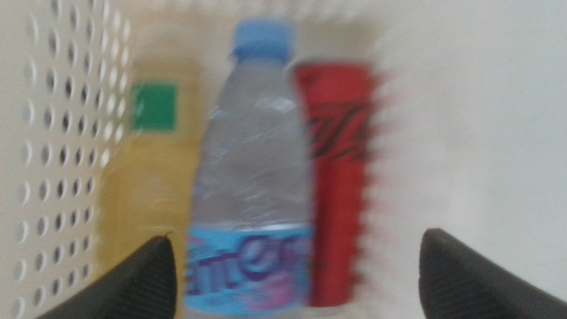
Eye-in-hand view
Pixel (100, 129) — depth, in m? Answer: 0.227 m.
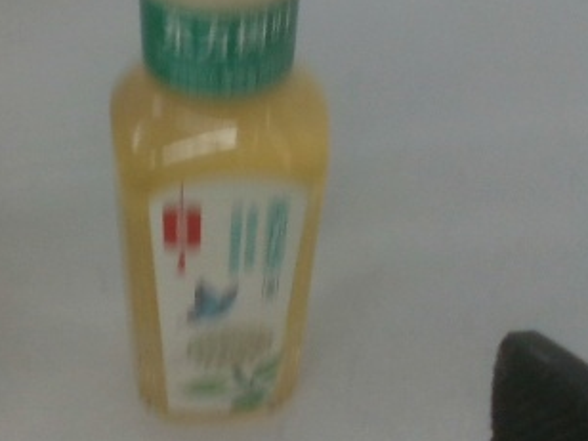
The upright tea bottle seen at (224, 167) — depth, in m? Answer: 0.225 m.
